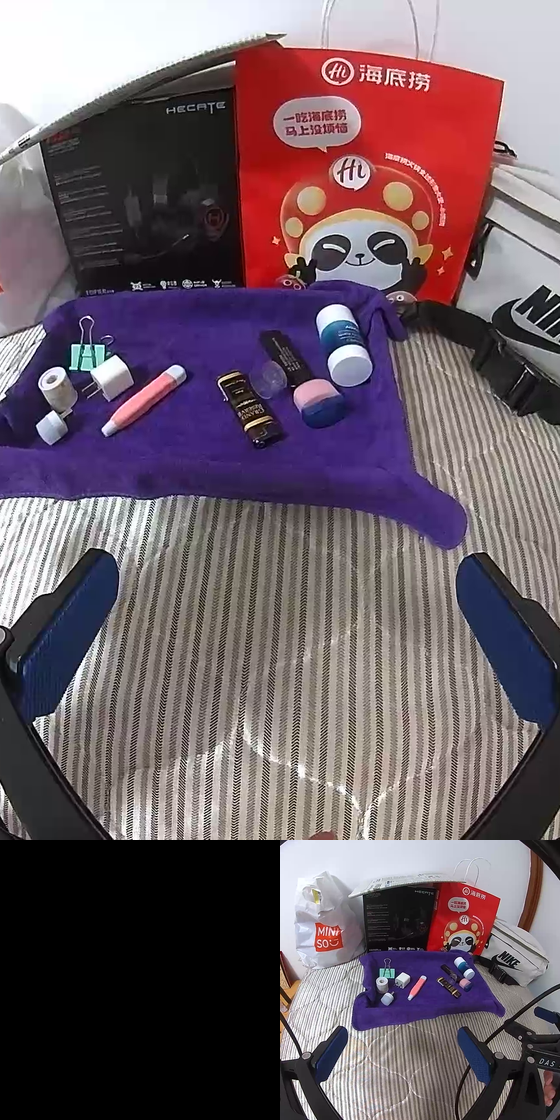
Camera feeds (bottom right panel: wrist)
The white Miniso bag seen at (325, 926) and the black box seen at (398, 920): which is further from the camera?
The black box.
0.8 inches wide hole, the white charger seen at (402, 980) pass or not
No.
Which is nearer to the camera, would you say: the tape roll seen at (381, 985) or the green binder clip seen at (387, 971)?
The tape roll.
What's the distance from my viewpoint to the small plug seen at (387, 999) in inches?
Approximately 11.6 inches.
